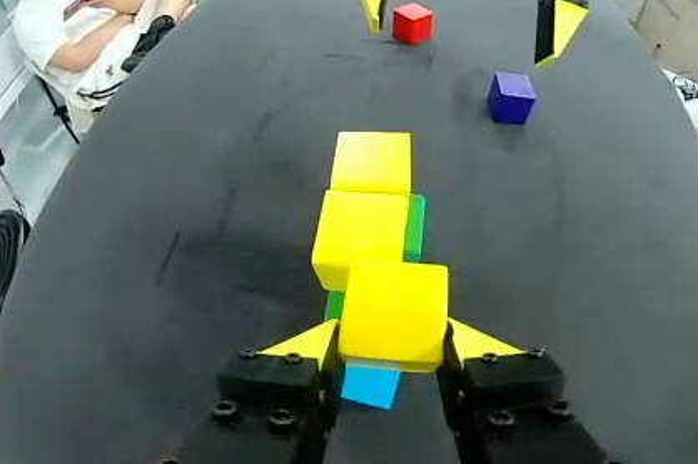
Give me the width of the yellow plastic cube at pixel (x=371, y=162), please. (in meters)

approx. 0.030 m

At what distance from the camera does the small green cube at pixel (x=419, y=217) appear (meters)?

approx. 0.160 m

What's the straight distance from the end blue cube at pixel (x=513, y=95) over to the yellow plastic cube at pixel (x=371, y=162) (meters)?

approx. 0.170 m

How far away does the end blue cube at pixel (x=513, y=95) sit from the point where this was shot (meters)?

approx. 0.258 m

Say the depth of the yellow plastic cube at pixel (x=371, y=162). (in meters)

approx. 0.139 m

